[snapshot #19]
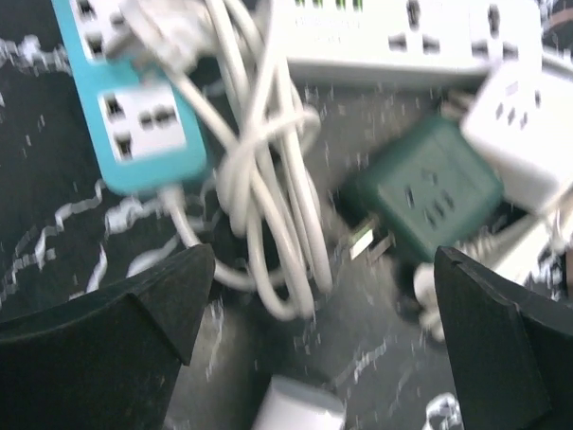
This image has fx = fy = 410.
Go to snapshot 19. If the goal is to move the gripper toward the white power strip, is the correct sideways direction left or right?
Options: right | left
right
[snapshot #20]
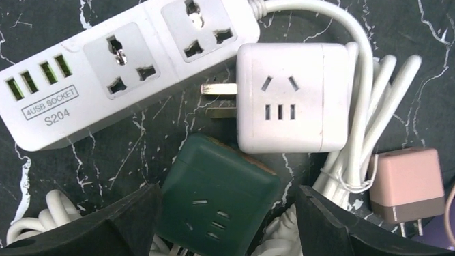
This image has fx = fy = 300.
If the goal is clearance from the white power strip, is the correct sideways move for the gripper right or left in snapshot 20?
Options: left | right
right
